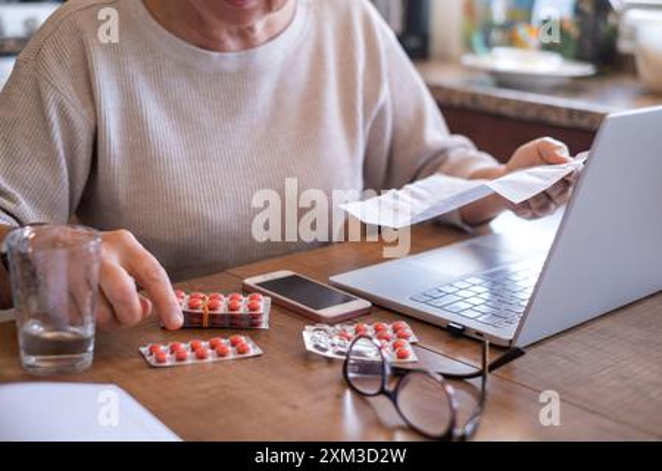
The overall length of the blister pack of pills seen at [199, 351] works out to 3.8 inches.
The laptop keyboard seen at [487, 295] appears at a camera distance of 49.9 inches.
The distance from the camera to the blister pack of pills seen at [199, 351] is 44.6 inches.
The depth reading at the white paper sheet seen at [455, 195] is 48.4 inches.
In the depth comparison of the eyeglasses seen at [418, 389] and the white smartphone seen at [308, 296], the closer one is the eyeglasses.
